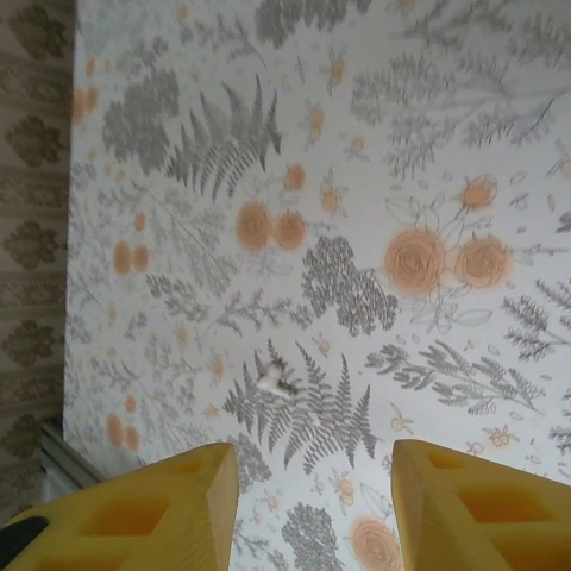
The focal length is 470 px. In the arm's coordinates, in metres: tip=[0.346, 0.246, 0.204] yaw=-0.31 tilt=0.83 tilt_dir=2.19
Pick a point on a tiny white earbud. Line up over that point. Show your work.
Tiny white earbud: at (273, 378)
Spot straight below the gripper: (556, 355)
Offset right in the image ≈ -0.193 m
Offset up in the image ≈ -0.030 m
Image right, in the arm's axes = (cos(yaw), sin(yaw)) = (cos(-0.31), sin(-0.31)) = (0.952, -0.305)
Image up, in the arm's axes = (-sin(yaw), cos(yaw)) = (0.305, 0.952)
Move = offset right * image right + offset up * image up = -0.193 * (0.952, -0.305) + (-0.030) * (0.305, 0.952) = (-0.193, 0.030) m
Target = tip + move = (0.346, 0.246) + (-0.193, 0.030) = (0.153, 0.276) m
Length of the move = sqrt((-0.193)^2 + 0.030^2) = 0.195 m
Already lined up (within 0.02 m)? 0.195 >= 0.02, so no
